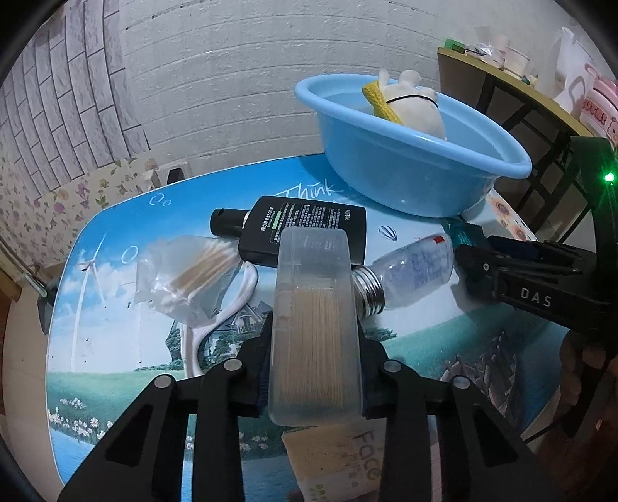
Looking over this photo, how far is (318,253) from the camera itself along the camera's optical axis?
0.106 m

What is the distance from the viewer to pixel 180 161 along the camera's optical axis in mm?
604

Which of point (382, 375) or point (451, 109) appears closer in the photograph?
point (382, 375)

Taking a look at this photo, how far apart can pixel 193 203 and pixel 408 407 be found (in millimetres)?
245

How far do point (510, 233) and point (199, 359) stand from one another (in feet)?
1.090

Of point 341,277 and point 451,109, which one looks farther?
point 451,109

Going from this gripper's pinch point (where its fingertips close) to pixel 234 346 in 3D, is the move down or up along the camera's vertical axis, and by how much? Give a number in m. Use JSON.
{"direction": "down", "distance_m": 0.021}

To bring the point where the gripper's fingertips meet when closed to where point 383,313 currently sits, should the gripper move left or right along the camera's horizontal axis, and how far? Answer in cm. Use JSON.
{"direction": "right", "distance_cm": 5.0}

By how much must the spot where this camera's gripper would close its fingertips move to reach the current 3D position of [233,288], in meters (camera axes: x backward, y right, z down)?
(-0.031, -0.054, -0.013)

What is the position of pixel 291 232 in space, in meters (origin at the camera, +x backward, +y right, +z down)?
(-0.112, -0.009, -0.012)

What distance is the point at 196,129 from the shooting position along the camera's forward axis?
21.32 inches

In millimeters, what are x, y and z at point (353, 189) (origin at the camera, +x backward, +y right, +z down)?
(-233, 45, -70)

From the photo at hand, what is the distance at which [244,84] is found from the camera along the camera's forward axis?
477 millimetres

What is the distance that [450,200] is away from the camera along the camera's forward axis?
0.568ft

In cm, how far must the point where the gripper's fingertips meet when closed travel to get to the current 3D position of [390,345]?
5.6

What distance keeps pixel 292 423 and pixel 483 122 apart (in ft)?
1.174

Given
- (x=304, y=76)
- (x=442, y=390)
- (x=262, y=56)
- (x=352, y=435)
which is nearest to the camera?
(x=442, y=390)

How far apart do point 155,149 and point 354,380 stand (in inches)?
29.92

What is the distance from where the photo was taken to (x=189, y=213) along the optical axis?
211 mm

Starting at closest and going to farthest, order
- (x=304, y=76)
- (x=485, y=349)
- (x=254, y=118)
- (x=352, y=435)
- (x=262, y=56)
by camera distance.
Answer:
(x=352, y=435) → (x=485, y=349) → (x=262, y=56) → (x=304, y=76) → (x=254, y=118)

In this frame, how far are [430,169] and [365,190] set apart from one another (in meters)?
0.070

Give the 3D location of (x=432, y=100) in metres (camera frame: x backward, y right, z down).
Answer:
(-0.168, 0.117, -0.151)

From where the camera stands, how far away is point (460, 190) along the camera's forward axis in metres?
0.159

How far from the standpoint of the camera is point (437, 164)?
0.136 meters

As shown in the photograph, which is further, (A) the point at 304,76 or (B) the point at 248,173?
(A) the point at 304,76

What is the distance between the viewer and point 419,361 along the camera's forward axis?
0.130m

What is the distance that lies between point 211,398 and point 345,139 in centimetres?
18.7
